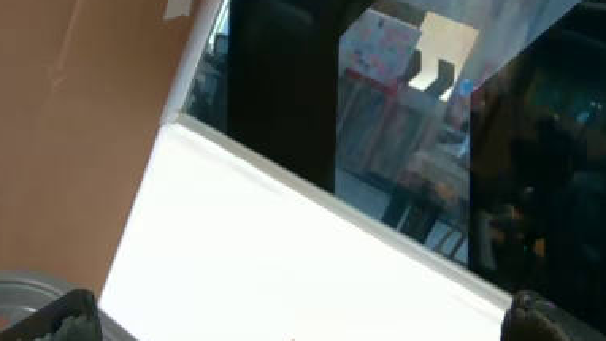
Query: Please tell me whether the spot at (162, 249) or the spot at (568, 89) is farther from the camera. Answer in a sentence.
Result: For the spot at (162, 249) versus the spot at (568, 89), the deeper object is the spot at (162, 249).
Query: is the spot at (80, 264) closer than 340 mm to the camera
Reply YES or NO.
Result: NO.
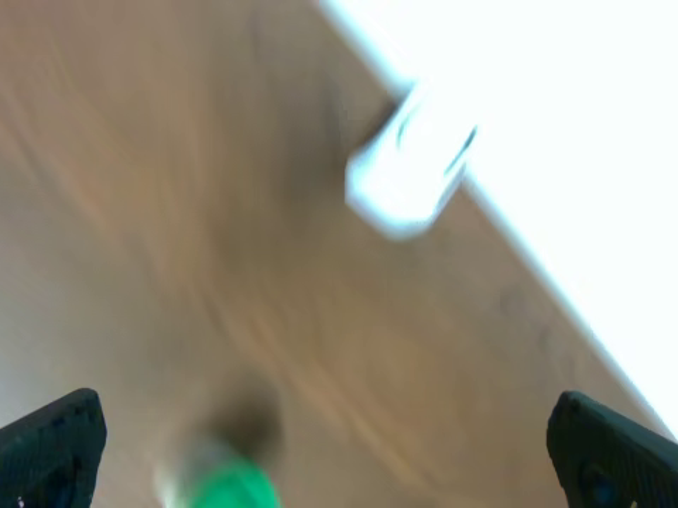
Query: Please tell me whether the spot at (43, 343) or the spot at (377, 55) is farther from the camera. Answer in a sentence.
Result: For the spot at (43, 343) versus the spot at (377, 55), the deeper object is the spot at (377, 55).
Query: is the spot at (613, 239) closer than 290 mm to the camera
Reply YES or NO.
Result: NO.
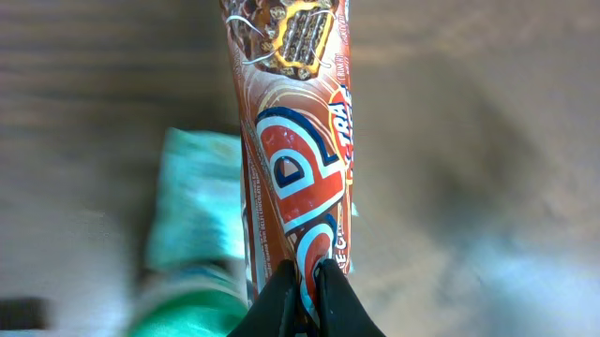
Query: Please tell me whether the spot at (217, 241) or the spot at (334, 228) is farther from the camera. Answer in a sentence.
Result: For the spot at (217, 241) versus the spot at (334, 228), the deeper object is the spot at (217, 241).
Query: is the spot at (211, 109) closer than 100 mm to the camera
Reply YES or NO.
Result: NO.
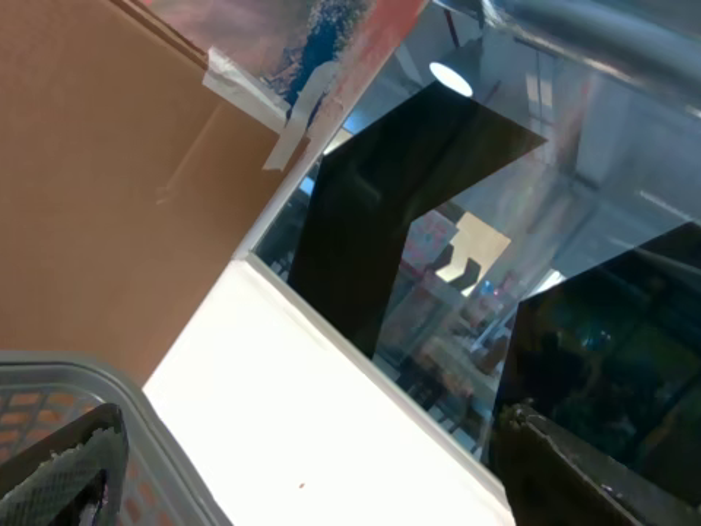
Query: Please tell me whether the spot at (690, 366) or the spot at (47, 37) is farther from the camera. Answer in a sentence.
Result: For the spot at (690, 366) versus the spot at (47, 37), the deeper object is the spot at (690, 366).
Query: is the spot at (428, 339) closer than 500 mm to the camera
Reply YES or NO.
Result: NO.
